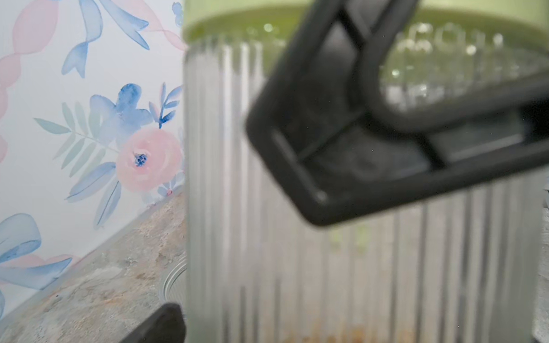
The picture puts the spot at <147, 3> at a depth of 60.3 cm.
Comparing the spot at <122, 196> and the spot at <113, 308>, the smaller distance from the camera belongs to the spot at <113, 308>.
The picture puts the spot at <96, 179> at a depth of 59.6 cm.
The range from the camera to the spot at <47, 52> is 49.9 cm.
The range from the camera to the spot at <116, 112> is 60.1 cm.
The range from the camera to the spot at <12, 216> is 51.1 cm.
